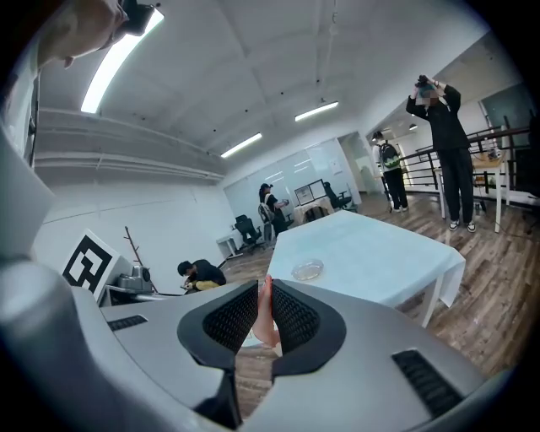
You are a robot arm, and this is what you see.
Input: In this image, which is closer: the plate at x=308, y=271 or pixel x=200, y=270?
Output: the plate at x=308, y=271
Input: Which is farther from the spot the photo was taken from, pixel x=341, y=263 or pixel x=234, y=112?
Output: pixel x=234, y=112
Input: Estimate how far from the lens pixel x=198, y=162 is. Use meters.
Output: 3.42 meters
Input: Straight-line distance, pixel x=200, y=270 to pixel x=309, y=256? Use meters.
Output: 1.72 meters
Input: If you measured straight from pixel x=341, y=263 to the plate at x=308, y=271 with a ruler, what would you get? Use meters.
Output: 0.15 meters
Input: How far does pixel x=350, y=138 lie from the point of view of this shot? Use meters.
Output: 3.75 meters
Input: Need depth of pixel x=309, y=256 from the camera. Use meters.
Output: 0.71 meters
